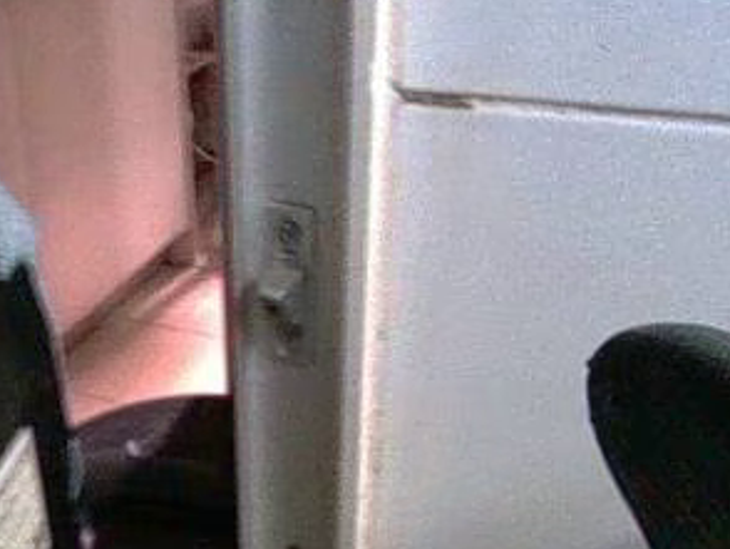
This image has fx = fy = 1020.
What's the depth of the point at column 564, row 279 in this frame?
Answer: It's roughly 33 cm from the lens.
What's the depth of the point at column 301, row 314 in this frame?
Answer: It's roughly 35 cm from the lens.
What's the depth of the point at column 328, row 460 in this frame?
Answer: It's roughly 38 cm from the lens.
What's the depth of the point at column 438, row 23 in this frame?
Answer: It's roughly 30 cm from the lens.
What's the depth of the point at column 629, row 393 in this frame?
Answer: It's roughly 10 cm from the lens.
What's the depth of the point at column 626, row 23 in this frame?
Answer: It's roughly 29 cm from the lens.
